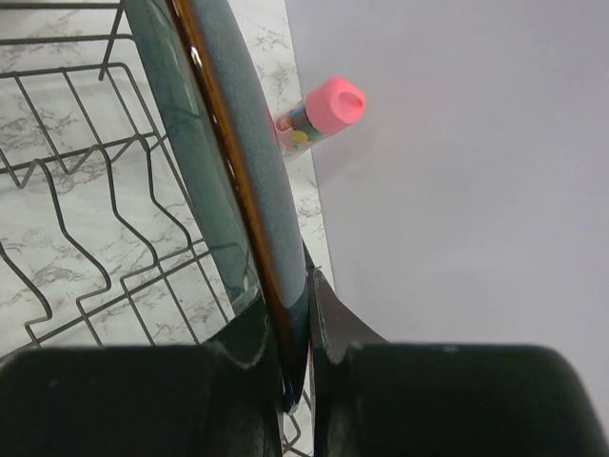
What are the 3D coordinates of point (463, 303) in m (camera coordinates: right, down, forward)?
(0.139, 0.064, 0.319)

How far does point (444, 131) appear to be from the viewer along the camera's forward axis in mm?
316

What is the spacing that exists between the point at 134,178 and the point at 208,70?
0.819 ft

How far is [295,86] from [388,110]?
0.460 ft

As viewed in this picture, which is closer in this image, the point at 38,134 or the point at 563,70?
the point at 563,70

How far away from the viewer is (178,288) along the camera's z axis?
1.051 feet

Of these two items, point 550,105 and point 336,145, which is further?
point 336,145

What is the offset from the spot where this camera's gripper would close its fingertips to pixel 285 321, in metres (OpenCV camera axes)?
(-0.003, 0.006, -0.040)

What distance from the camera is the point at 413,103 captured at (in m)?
0.337

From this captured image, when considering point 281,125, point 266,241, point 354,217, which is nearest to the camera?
point 266,241

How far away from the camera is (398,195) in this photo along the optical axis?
36.0 cm

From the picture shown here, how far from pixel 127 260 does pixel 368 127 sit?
258 mm

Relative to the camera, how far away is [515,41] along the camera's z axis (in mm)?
267

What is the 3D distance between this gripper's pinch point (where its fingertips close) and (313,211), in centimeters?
28.6

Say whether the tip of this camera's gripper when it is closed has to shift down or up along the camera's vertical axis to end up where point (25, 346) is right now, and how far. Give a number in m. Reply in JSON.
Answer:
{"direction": "down", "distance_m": 0.058}

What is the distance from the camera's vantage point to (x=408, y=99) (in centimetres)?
34.0

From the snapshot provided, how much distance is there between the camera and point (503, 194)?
0.932ft

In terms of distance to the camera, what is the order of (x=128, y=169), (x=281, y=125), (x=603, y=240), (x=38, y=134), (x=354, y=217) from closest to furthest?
(x=603, y=240), (x=38, y=134), (x=128, y=169), (x=281, y=125), (x=354, y=217)

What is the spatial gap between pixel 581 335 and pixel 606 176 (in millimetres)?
108

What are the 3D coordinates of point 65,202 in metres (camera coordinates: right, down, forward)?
(-0.179, -0.020, 0.277)

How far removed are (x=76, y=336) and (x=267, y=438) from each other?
9.83 inches

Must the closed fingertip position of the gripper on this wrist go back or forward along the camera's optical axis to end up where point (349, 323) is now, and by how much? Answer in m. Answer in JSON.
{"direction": "back", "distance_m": 0.056}

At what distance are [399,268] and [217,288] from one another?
0.176 meters

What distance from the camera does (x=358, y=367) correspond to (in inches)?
1.60

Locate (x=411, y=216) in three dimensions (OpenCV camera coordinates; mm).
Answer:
(103, -12, 351)

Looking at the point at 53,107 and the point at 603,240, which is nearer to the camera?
the point at 603,240

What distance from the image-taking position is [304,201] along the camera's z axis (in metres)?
0.426
